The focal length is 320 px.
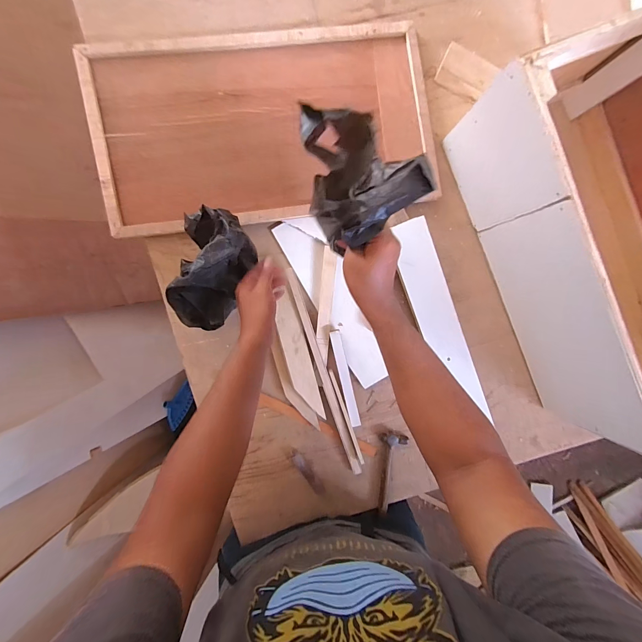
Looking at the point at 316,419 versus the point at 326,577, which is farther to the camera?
the point at 316,419

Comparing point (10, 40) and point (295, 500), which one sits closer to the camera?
point (295, 500)

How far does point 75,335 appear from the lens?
3.013 ft

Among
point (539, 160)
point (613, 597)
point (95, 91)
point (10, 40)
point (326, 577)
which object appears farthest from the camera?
point (10, 40)

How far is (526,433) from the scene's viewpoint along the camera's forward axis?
69.6 cm

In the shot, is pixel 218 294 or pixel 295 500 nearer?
pixel 218 294

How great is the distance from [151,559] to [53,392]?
0.785 meters

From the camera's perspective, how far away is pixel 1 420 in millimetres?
786

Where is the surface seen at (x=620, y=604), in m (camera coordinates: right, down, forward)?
(0.212, 0.200, 0.227)

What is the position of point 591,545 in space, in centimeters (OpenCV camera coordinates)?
(113.0, 94.1, 134.4)

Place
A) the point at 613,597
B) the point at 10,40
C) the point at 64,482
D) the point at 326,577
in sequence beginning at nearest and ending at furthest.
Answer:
the point at 613,597, the point at 326,577, the point at 64,482, the point at 10,40

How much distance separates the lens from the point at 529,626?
22.9 cm

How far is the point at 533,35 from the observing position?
2.057 ft

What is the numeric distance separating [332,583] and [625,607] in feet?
0.817

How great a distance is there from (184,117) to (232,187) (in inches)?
5.66

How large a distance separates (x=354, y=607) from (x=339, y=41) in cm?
84.5

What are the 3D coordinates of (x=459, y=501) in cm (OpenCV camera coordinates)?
(15.4, 20.1, 35.6)

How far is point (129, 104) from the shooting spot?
570 millimetres

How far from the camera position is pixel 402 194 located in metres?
0.352

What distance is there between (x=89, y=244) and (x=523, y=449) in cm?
131.8

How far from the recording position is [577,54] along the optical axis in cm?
44.8

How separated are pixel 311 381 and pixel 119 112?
23.66 inches

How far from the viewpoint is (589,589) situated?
238 millimetres
